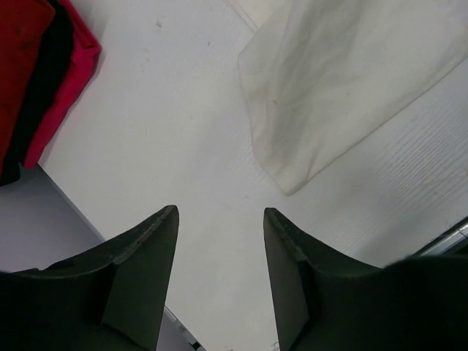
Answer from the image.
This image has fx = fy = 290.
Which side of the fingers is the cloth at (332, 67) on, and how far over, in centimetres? right by 8.9 centimetres
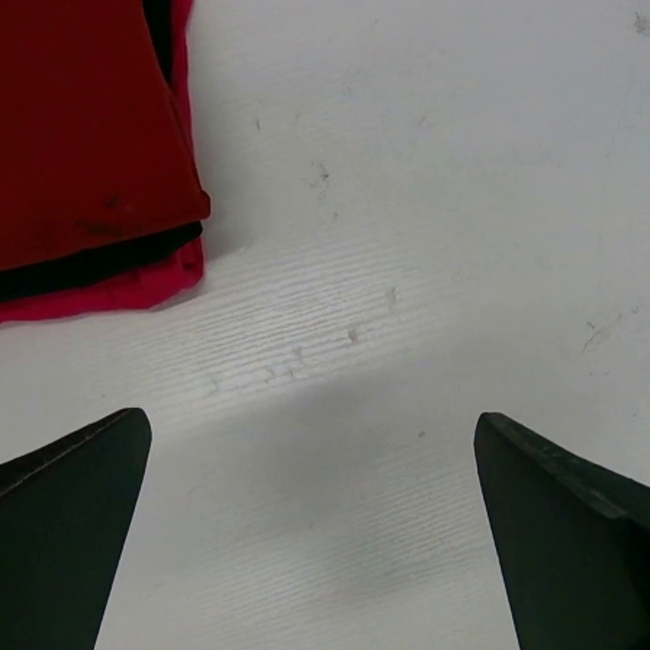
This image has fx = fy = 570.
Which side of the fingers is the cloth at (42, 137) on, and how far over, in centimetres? left by 10.5 centimetres
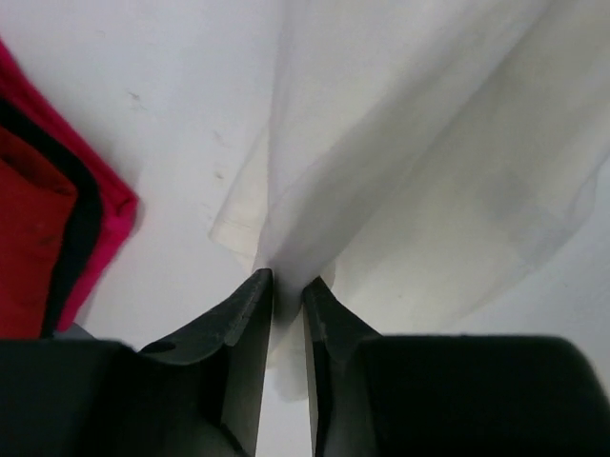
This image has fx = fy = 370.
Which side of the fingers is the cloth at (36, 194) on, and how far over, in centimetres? left by 17.1 centimetres
